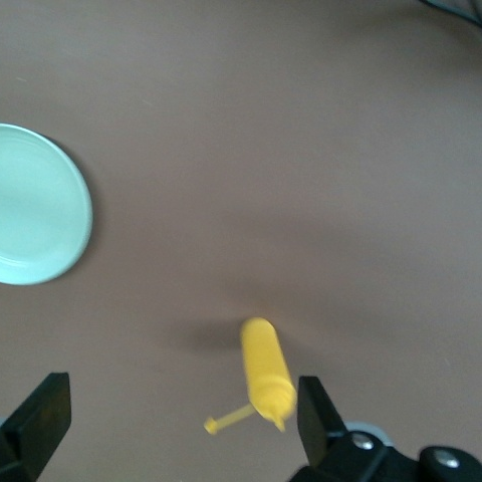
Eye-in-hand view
How much more must the gripper move forward for its fingers to be level with the yellow squeeze bottle at column 272, row 391, in centimeters? A rough figure will do.
Approx. 22 cm.
side-to-side offset of the yellow squeeze bottle at column 272, row 391 from fingertips
Use centimeters. A rough figure will do.
Right by 7 cm.
Along the gripper frame's vertical axis, how far is the yellow squeeze bottle at column 272, row 391 from where the gripper points, in centimeters? A rough figure will do.
Down by 12 cm.
